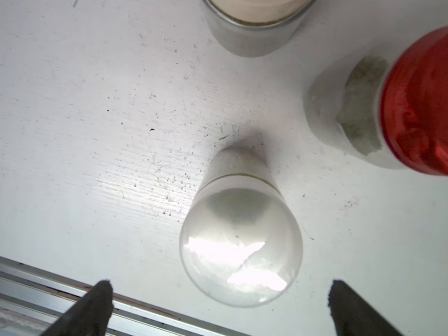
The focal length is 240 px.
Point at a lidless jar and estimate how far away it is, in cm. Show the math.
Pixel: (239, 242)
Endpoints: (181, 259), (286, 204)
Apparent size = sqrt((286 - 181)^2 + (259 - 204)^2) = 119 px
Real size ≈ 6.3 cm
Distance = focal length * real size / apparent size = 240 * 6.3 / 119 = 12.7 cm
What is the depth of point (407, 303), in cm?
26.1
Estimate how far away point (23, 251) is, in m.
0.29
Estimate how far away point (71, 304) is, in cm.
29.3
